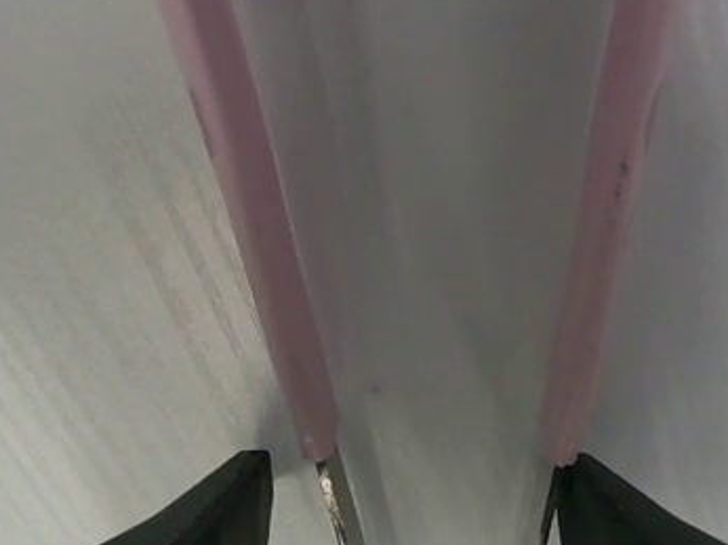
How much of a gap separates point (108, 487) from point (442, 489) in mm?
64

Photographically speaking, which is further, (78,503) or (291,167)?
(78,503)

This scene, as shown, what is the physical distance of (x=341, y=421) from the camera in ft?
0.484

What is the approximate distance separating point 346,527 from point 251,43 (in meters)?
0.087

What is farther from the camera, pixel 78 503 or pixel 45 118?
pixel 78 503

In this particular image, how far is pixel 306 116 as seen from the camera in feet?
0.434

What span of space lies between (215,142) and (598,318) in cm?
6.8

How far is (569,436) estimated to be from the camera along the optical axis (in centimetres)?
14.3

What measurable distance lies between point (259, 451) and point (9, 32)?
0.078 metres

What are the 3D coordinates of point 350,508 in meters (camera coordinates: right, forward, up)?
(-0.003, 0.153, -0.045)

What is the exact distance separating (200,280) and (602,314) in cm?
6.8

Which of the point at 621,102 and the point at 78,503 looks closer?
the point at 621,102

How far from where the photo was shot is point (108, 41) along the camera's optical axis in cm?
13.2

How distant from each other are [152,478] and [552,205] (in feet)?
0.293

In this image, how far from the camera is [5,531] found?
0.163m

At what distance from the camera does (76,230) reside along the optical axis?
0.142m

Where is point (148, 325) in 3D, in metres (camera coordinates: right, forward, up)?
(-0.037, 0.146, -0.009)

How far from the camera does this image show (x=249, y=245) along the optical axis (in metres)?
0.138

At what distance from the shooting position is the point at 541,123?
0.420 ft

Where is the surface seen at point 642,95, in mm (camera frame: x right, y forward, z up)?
(42, 125, 27)

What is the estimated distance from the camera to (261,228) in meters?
0.137
